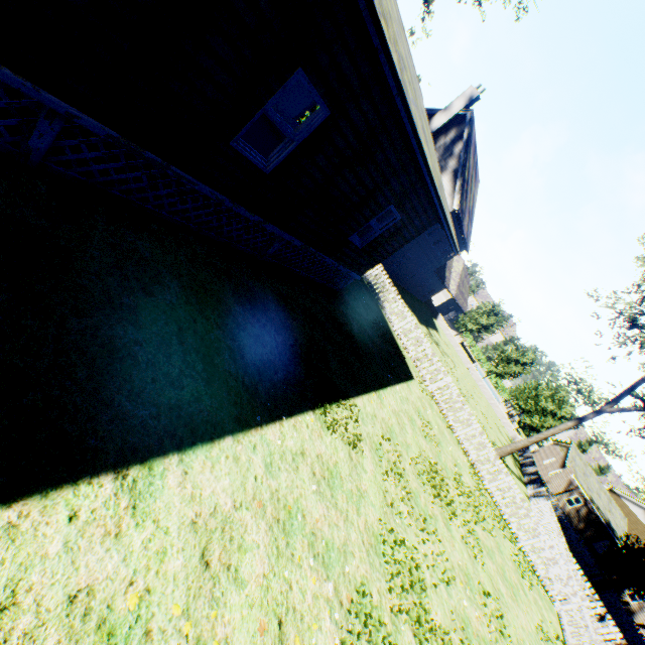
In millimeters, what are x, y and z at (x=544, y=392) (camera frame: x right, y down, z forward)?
(31761, 10011, 46094)

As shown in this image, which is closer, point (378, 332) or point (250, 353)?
point (250, 353)

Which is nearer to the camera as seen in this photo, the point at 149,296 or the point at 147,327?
the point at 147,327

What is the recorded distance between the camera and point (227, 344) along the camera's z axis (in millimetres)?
5715

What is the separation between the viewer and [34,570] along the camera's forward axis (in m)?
2.45

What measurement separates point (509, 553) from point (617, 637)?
948 centimetres

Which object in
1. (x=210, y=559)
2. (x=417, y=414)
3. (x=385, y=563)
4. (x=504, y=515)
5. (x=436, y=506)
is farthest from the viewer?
(x=504, y=515)

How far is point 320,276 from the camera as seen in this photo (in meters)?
11.5

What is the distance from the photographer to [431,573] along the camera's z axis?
7043 mm

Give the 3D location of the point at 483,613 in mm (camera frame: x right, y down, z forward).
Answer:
(3980, 7198, 7984)

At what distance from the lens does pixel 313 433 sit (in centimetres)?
635

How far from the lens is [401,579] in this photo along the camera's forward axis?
236 inches

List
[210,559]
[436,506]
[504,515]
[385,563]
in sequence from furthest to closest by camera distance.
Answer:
1. [504,515]
2. [436,506]
3. [385,563]
4. [210,559]

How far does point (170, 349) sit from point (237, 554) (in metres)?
2.76

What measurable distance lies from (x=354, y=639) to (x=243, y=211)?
7398mm

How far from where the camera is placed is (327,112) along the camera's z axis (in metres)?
5.70

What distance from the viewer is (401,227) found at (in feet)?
35.2

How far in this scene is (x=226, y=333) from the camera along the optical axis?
19.2ft

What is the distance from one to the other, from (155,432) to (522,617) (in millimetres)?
12835

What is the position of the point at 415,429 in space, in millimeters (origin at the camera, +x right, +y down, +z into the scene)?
(3326, 3830, 11508)

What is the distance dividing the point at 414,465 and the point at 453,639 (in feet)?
12.6

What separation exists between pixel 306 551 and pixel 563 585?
50.2 ft

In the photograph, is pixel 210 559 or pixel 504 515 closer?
pixel 210 559
